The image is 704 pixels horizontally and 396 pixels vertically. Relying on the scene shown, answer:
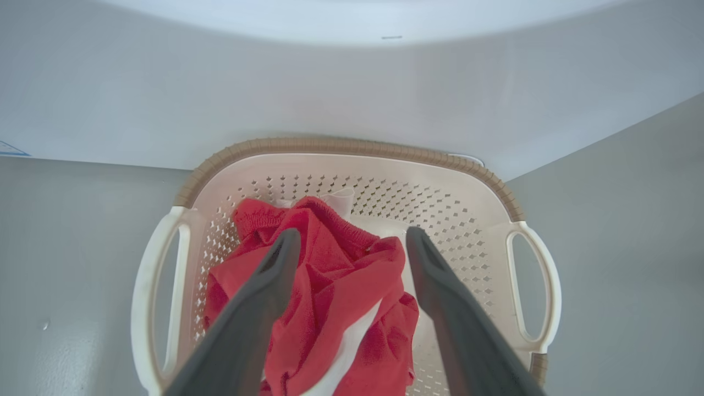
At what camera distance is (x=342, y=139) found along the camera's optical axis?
0.249m

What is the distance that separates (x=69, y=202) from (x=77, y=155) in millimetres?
54

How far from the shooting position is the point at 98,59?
15.0cm

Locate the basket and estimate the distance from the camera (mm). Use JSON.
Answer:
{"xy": [352, 145], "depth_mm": 238}

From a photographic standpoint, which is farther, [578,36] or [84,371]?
[84,371]

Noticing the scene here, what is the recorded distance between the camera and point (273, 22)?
0.141 m

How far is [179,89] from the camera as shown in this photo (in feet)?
0.593

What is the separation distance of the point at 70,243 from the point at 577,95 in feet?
1.638

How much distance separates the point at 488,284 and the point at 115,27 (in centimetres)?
31.6

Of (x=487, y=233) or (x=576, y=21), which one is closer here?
(x=576, y=21)

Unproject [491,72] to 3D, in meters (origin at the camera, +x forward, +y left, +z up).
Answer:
(0.172, -0.090, 0.092)

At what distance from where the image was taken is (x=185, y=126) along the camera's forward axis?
0.738 feet

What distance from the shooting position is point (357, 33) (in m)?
0.145

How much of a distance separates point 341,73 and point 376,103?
0.040 m

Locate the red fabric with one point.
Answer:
[330,285]

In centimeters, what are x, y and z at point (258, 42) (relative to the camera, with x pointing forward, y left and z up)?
(14.6, 5.4, 9.6)

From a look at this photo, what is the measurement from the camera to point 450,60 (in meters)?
0.162

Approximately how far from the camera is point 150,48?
0.478 feet

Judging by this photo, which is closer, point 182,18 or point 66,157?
point 182,18
